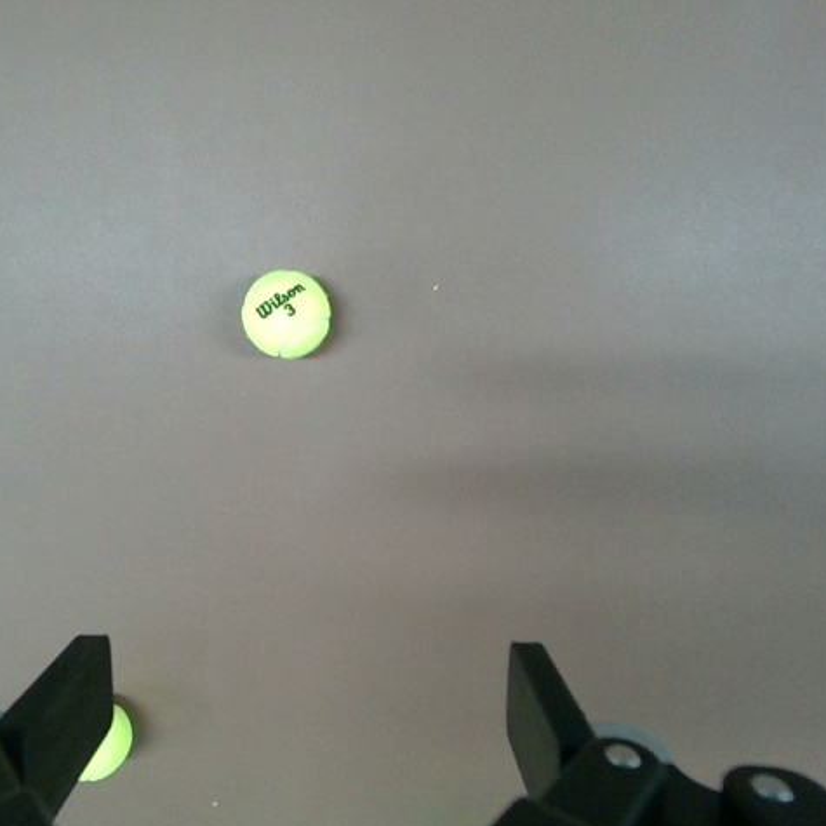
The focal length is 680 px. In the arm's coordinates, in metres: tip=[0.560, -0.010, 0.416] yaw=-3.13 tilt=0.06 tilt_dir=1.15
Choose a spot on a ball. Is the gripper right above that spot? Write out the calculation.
Ball: pixel (287, 313)
Spot straight below the gripper: (353, 429)
Offset right in the image: about -0.046 m
Offset up in the image: about 0.098 m
Image right, in the arm's axes = (cos(yaw), sin(yaw)) = (cos(-3.13), sin(-3.13)) = (-1.000, -0.012)
Image up, in the arm's axes = (-sin(yaw), cos(yaw)) = (0.012, -1.000)
Move = offset right * image right + offset up * image up = -0.046 * (-1.000, -0.012) + 0.098 * (0.012, -1.000) = (0.047, -0.097) m
Goal = tip + move = (0.560, -0.010) + (0.047, -0.097) = (0.607, -0.107) m
Distance to move = sqrt(0.047^2 + (-0.097)^2) = 0.108 m
Lined up (within 0.02 m)? 0.108 >= 0.02, so no
